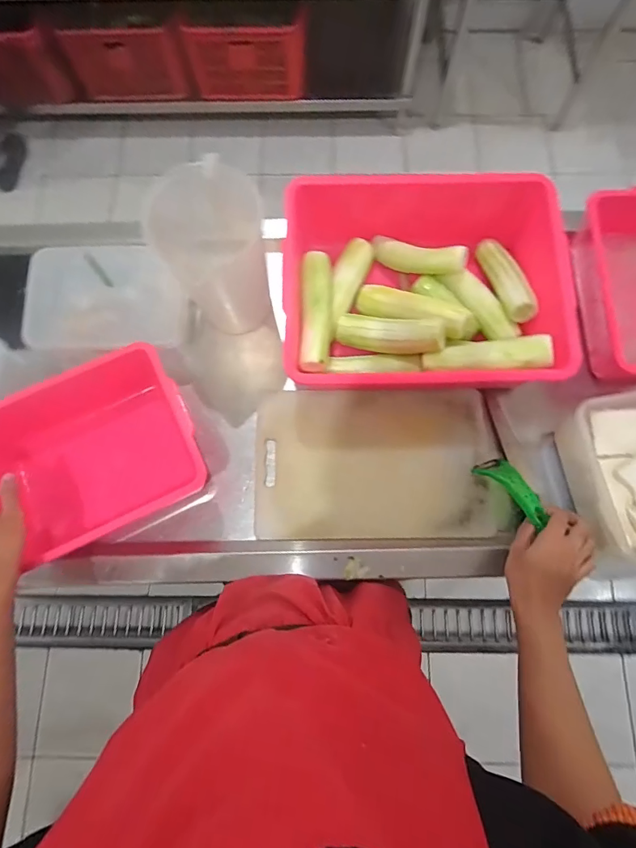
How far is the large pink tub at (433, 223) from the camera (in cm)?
65.1
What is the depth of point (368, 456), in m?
0.639
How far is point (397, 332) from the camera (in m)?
0.613
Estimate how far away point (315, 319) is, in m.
0.608
